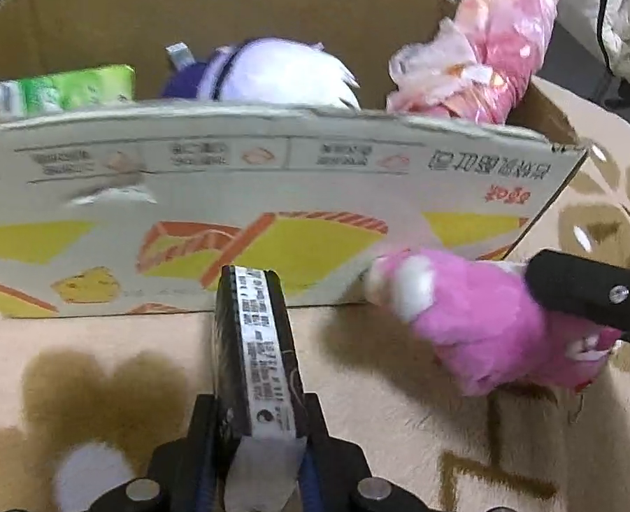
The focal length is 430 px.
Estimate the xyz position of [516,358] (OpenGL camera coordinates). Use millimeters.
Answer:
(70, -33, -133)

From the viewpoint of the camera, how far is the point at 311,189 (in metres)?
0.137

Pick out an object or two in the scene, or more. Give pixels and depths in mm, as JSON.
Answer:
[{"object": "cardboard box", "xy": [234, 175], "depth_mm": 125}, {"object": "black tissue pack", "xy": [255, 357], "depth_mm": 106}, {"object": "green pack", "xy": [68, 94], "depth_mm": 163}, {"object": "bear", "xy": [486, 329], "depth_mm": 127}, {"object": "pink bagged soft toy", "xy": [486, 49], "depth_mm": 167}]

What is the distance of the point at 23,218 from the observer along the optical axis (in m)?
0.117

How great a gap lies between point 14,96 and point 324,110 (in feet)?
0.446

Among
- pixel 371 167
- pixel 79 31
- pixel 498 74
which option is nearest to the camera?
pixel 371 167

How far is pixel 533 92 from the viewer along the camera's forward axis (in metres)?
0.171

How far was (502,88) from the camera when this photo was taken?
0.165 metres

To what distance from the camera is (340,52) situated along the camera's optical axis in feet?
0.808

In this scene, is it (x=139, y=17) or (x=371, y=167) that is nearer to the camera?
(x=371, y=167)

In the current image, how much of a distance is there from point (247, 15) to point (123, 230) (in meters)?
0.153

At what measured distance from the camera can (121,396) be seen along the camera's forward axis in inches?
6.14

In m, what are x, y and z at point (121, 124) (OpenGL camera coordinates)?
(-0.048, 0.035, -0.099)

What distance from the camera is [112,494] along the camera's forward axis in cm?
6.5

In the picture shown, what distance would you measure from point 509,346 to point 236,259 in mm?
103

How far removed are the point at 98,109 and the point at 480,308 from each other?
0.398 ft

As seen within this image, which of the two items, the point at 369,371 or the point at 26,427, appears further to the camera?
the point at 369,371

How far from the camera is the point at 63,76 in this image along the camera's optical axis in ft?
0.526
